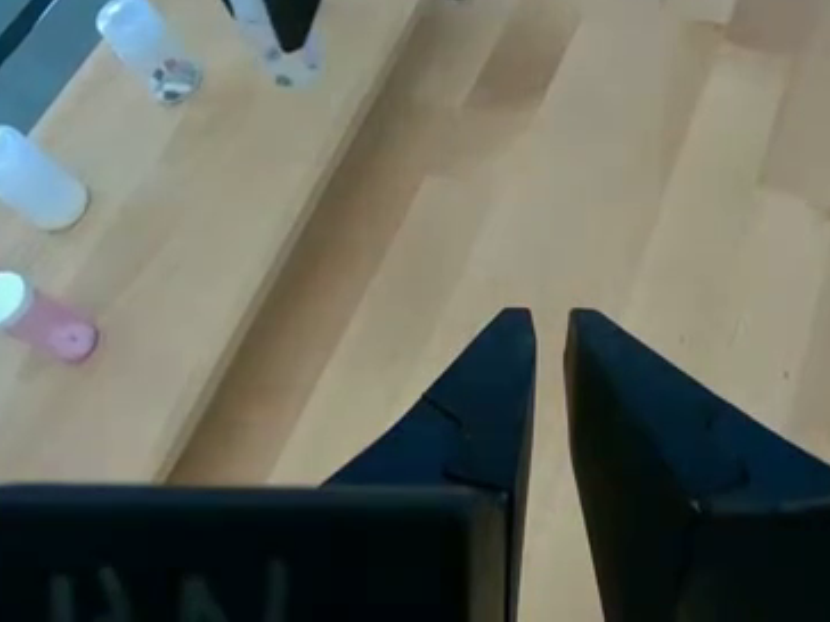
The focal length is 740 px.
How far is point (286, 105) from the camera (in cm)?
44.3
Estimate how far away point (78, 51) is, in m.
1.813
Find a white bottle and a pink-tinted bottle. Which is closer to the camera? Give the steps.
White bottle: pixel (7, 165), depth ≈ 37.6 cm
Pink-tinted bottle: pixel (7, 306), depth ≈ 32.9 cm
Depths: 32.9 < 37.6
Closer: pink-tinted bottle
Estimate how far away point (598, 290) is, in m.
0.412
